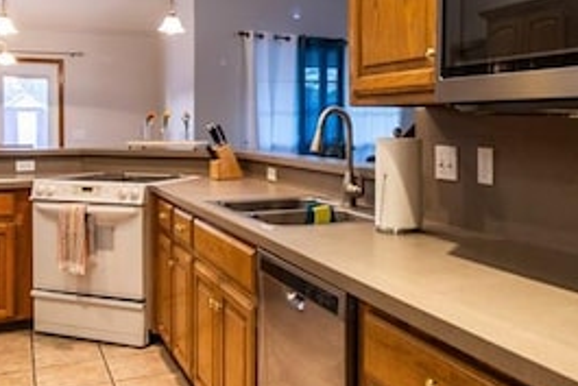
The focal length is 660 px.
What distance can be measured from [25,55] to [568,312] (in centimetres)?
755

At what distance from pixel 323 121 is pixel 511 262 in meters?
1.06

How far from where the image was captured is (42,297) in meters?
3.86

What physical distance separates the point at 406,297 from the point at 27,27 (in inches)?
290

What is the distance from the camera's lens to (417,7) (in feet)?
5.66

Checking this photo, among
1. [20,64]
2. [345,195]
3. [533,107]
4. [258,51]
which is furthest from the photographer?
[20,64]

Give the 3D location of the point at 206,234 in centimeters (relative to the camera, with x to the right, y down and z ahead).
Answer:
(-32, 15, 261)

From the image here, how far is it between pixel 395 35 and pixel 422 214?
59cm

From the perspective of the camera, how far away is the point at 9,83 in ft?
25.0

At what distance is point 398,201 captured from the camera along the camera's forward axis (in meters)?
2.01

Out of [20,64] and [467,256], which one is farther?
[20,64]

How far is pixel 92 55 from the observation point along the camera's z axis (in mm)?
7869

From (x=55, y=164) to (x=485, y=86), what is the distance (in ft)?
11.9

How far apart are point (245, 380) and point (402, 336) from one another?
3.39ft

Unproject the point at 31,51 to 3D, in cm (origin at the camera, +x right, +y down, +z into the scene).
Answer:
(-294, -165, 764)

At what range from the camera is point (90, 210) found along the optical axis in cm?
363

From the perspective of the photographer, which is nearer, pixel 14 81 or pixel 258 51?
pixel 258 51

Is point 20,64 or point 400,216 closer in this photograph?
point 400,216

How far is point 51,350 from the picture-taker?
369cm

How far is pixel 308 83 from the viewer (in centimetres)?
637

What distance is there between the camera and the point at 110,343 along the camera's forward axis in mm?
3747

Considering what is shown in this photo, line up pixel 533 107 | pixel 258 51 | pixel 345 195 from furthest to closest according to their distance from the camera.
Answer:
1. pixel 258 51
2. pixel 345 195
3. pixel 533 107

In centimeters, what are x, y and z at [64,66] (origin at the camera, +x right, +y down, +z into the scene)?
(-262, -150, 777)
